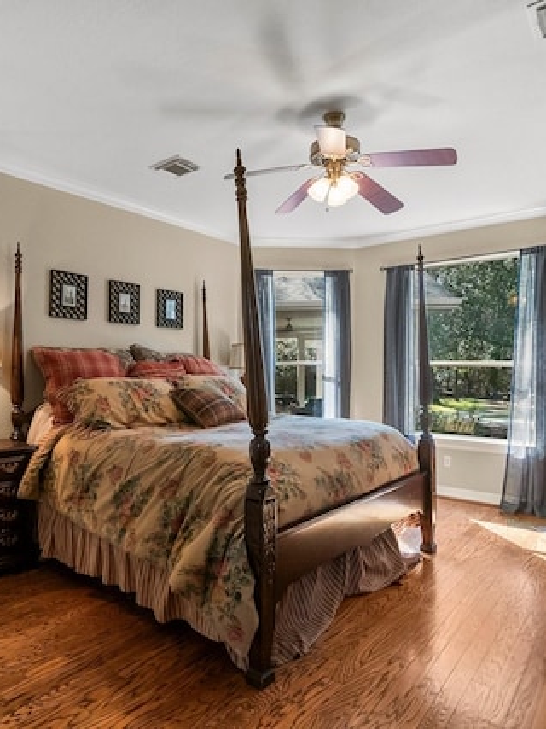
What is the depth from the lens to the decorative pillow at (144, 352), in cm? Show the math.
Edge pixels: (128, 347), (162, 360)
Physical size across the view ≈ 29.5 cm
Apparent size = √((162 - 128)² + (360 - 347)²) = 36 px
Focal length ≈ 550 px
Depth = focal length × physical size / apparent size = 550 × 29.5 / 36 = 450.7 cm
